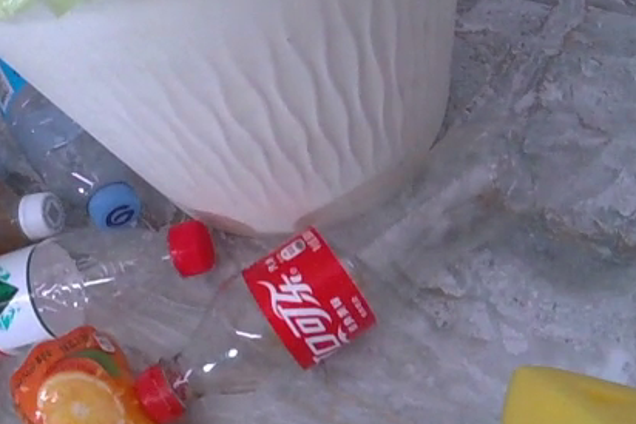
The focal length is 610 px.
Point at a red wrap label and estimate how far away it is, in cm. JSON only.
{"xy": [304, 292], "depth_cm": 29.3}
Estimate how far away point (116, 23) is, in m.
0.190
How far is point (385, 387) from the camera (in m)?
0.318
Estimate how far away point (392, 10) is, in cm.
23.3
